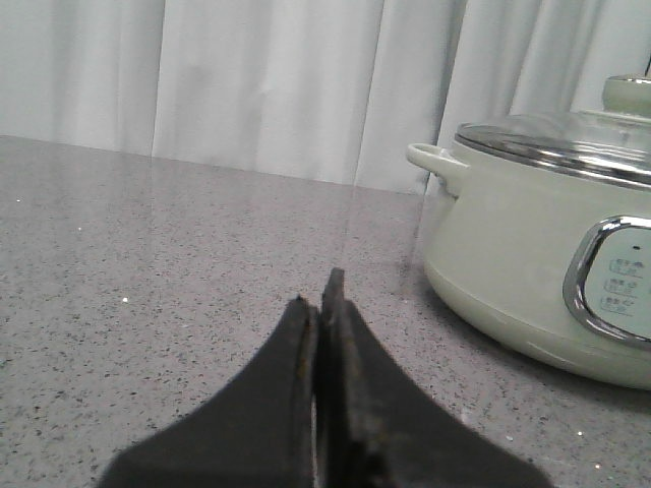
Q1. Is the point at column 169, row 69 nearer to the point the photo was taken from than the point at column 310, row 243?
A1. nope

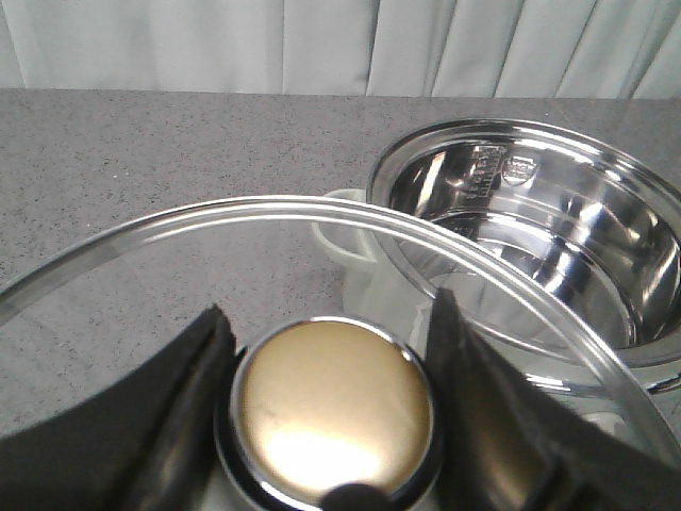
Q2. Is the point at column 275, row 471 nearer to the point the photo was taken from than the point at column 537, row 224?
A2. yep

